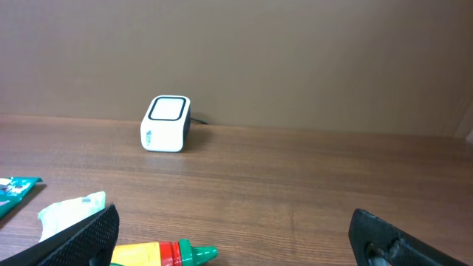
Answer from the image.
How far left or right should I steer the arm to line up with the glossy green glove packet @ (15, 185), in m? Approximately 0.341 m left.
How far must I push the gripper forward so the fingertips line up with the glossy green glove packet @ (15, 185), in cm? Estimated 22.7 cm.
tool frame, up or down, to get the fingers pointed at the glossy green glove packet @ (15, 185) You'd move down.
